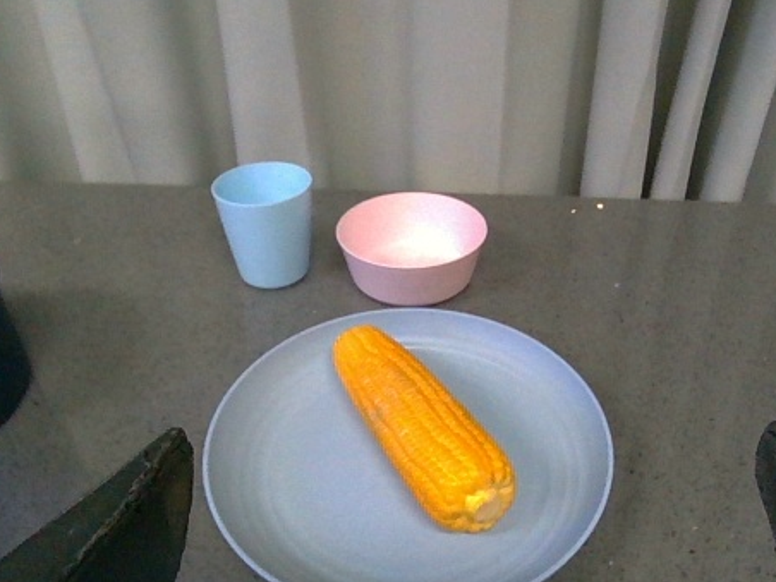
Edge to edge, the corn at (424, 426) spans 4.8 centimetres.
